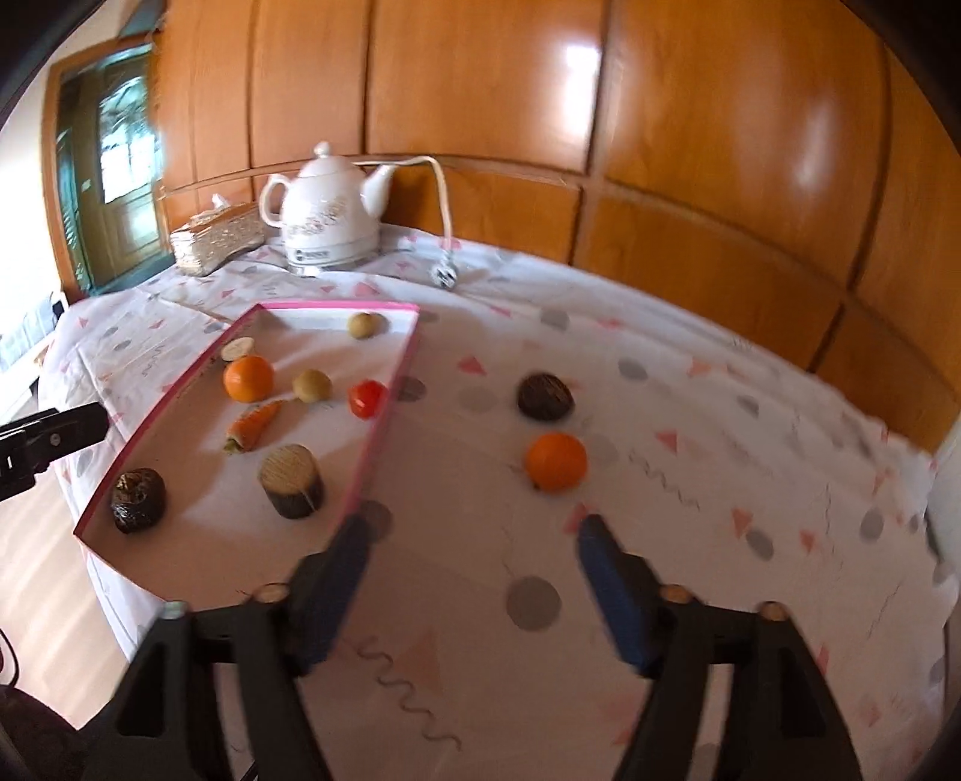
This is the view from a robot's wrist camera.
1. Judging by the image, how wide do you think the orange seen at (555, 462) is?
About 3.9 centimeters
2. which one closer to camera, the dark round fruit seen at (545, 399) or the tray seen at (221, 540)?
The tray
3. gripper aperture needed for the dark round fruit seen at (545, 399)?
About 4.3 centimeters
